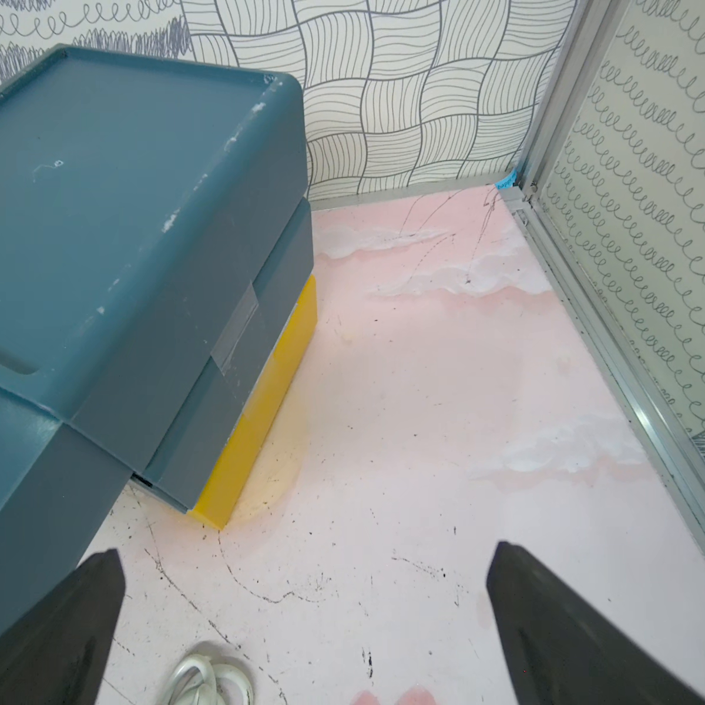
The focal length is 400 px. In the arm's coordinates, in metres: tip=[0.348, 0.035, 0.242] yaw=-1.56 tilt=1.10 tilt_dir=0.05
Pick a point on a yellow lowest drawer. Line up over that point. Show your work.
Yellow lowest drawer: pixel (279, 366)
Going straight down, the gripper lands at: (327, 625)
Gap right in the picture ~ -0.032 m
Gap up in the picture ~ 0.162 m
Picture right, in the arm's axes = (cos(yaw), sin(yaw)) = (cos(-1.56), sin(-1.56)) = (0.011, -1.000)
Picture up, in the arm's axes = (-sin(yaw), cos(yaw)) = (1.000, 0.011)
Move = gap right * picture right + gap up * picture up = -0.032 * (0.011, -1.000) + 0.162 * (1.000, 0.011) = (0.162, 0.034) m
New position = tip + move = (0.348, 0.035) + (0.162, 0.034) = (0.510, 0.069) m
Length of the move = sqrt(0.162**2 + 0.034**2) = 0.166 m
Lined up before the move (within 0.02 m)? 0.166 >= 0.02, so no
